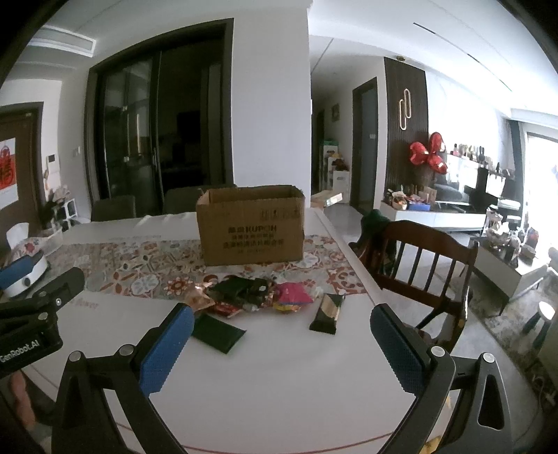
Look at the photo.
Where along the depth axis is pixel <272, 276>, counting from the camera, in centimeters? 43.3 centimeters from the camera.
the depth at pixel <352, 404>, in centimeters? 19.1 centimeters from the camera.
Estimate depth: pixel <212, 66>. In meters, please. The camera is 1.337 meters from pixel <212, 66>.
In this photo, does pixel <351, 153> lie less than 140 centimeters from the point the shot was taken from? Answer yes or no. No.
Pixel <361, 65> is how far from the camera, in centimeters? Roughly 221.7 centimeters.
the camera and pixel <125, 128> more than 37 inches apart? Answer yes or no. Yes.
